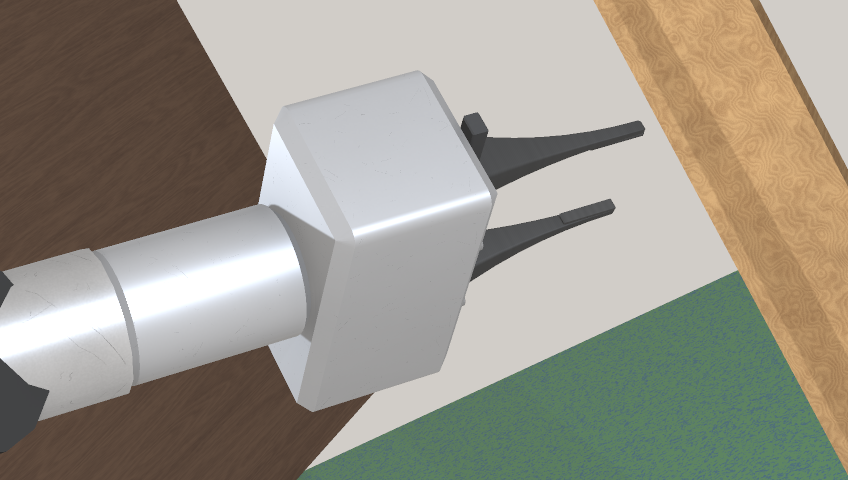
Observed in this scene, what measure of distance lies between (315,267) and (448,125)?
6.4cm

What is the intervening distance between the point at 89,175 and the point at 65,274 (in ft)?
14.50

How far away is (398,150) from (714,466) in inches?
129.68

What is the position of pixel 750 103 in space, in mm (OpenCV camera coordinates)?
(234, -98, 1845)

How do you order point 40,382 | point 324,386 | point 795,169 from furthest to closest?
point 795,169 > point 324,386 > point 40,382

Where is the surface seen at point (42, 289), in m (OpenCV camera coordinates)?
(-0.122, 0.016, 0.821)

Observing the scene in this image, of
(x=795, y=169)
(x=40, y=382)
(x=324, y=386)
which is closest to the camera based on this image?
(x=40, y=382)

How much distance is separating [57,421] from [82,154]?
63.6 centimetres

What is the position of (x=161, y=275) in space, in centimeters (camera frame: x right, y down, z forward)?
(-8.5, 1.2, 83.3)

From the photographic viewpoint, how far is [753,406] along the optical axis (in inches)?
167.69

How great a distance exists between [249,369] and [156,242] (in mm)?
4598

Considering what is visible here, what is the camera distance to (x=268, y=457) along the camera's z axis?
5364 mm

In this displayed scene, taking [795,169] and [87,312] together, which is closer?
[87,312]

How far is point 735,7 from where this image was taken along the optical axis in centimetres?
182.6

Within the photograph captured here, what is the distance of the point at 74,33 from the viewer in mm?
5344

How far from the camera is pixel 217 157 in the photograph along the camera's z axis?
5.62 m

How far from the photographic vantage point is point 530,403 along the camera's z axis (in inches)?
197.29

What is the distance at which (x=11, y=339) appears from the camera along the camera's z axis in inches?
31.90

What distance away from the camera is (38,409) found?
0.81m

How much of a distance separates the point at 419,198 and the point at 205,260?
0.07 m

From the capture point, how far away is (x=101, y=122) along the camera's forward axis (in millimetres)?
5308

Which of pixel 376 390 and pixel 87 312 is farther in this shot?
pixel 376 390

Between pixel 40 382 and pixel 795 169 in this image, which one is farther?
pixel 795 169
